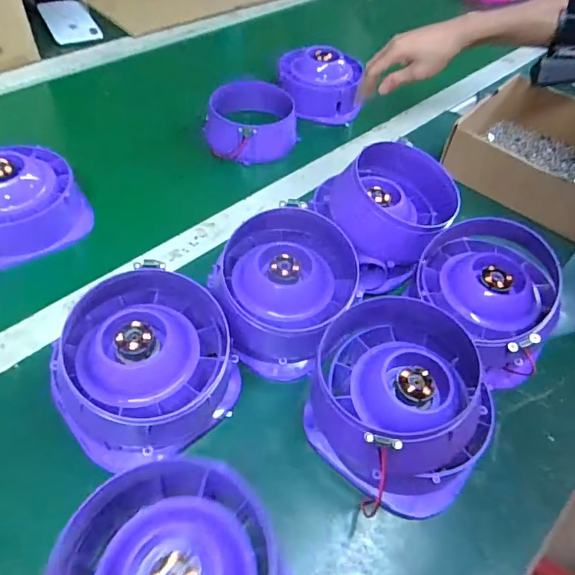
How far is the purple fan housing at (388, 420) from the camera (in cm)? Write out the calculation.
Endpoints: (404, 296), (405, 518)
True span ~ 18.0 cm
Span in pixels = sqrt((405 - 404)**2 + (518 - 296)**2) = 222 px
Focal length ~ 470 px
Depth = focal length * true span / span in pixels = 470 * 18.0 / 222 = 38.1 cm
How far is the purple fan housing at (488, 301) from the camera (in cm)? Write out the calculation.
Endpoints: (425, 248), (534, 372)
True span ~ 15.9 cm
Span in pixels = sqrt((534 - 425)**2 + (372 - 248)**2) = 165 px
Depth = focal length * true span / span in pixels = 470 * 15.9 / 165 = 45.3 cm
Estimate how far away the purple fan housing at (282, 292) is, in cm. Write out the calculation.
Endpoints: (329, 221), (239, 359)
True span ~ 15.2 cm
Span in pixels = sqrt((329 - 239)**2 + (359 - 221)**2) = 165 px
Depth = focal length * true span / span in pixels = 470 * 15.2 / 165 = 43.3 cm
